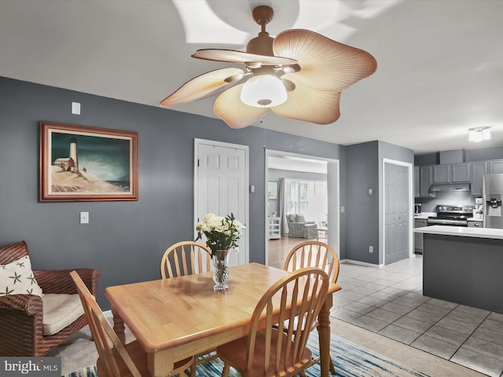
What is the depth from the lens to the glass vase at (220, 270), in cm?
194.4
